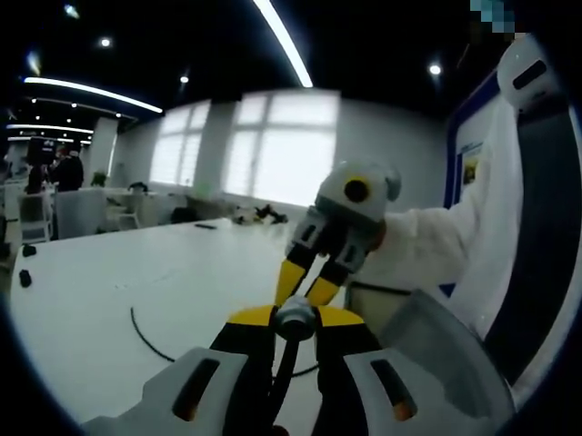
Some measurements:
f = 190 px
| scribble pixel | not in frame |
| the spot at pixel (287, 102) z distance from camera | 8.0 ft |
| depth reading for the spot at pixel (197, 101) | 9.2 ft |
